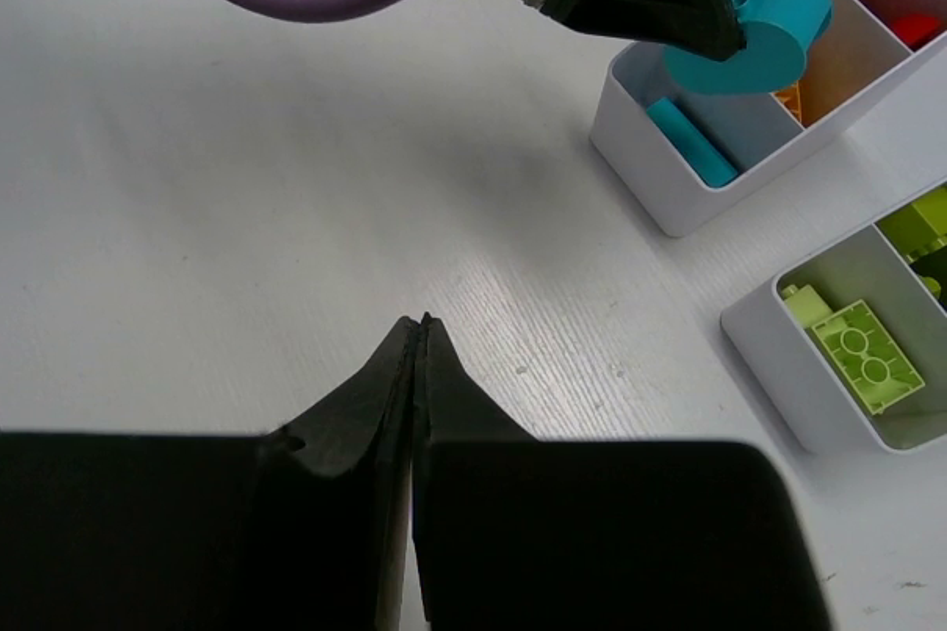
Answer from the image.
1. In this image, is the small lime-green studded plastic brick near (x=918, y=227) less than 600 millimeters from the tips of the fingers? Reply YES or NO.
YES
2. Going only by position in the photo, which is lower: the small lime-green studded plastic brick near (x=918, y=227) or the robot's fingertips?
the robot's fingertips
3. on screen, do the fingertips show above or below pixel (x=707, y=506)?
above
